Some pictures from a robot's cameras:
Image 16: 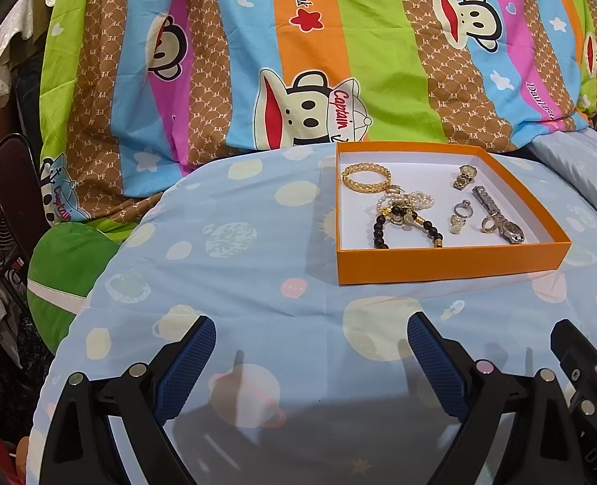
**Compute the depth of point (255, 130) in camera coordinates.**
That's 44.3 centimetres.

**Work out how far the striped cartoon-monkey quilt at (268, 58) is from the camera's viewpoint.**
Approximately 38.0 centimetres.

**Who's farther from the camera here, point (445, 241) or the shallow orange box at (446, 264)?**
point (445, 241)

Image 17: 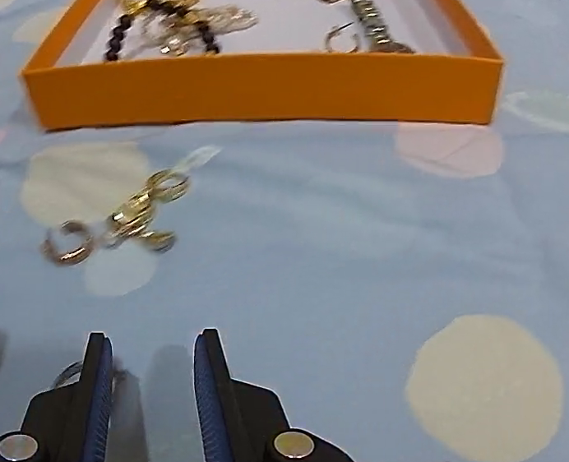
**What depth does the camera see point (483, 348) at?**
That's 14.2 centimetres.

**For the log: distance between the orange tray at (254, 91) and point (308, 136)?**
Roughly 2.9 centimetres in a straight line.

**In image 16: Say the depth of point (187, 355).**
Its depth is about 8.0 centimetres.

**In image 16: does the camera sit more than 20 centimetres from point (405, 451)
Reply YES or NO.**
NO

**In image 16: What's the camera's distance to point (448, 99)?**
The camera is 37.3 centimetres from point (448, 99).

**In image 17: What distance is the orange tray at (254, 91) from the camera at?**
Close to 20.3 centimetres.

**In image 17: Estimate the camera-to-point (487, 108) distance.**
Roughly 20.7 centimetres.

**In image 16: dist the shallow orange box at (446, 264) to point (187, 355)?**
Just about 15.8 centimetres.

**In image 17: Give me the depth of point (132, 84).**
It's 19.9 centimetres away.

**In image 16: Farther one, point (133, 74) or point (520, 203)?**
Point (133, 74) is further away.

